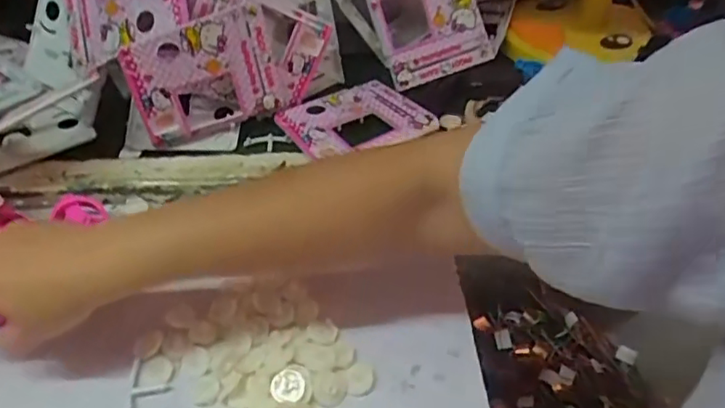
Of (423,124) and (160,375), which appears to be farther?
(423,124)

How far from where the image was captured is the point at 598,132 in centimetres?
27.9

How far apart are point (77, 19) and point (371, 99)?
314 millimetres

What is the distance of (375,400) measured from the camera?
0.417 meters

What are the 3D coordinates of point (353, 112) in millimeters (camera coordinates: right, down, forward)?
(-10, -100, 633)

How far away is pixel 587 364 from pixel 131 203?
2.061 feet

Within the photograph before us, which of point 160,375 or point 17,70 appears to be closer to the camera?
point 160,375

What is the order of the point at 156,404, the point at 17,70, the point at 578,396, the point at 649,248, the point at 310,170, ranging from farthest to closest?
the point at 578,396
the point at 17,70
the point at 156,404
the point at 310,170
the point at 649,248

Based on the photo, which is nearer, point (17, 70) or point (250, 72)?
point (250, 72)

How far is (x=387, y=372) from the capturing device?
0.435 meters

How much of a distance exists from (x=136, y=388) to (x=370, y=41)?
1.544ft

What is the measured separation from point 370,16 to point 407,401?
0.447m

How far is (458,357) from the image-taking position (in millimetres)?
447

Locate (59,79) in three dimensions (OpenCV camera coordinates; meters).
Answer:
(-0.337, -0.139, 0.646)

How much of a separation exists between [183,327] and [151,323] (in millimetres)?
27

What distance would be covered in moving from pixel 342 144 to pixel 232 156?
0.113m

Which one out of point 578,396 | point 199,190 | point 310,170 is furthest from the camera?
point 578,396

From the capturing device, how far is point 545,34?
28.68 inches

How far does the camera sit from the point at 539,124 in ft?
1.034

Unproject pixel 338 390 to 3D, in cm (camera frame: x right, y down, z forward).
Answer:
(-1.7, 13.4, 41.8)

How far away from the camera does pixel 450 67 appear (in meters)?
0.681

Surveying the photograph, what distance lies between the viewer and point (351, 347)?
0.449 metres

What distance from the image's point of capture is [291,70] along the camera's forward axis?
24.92 inches
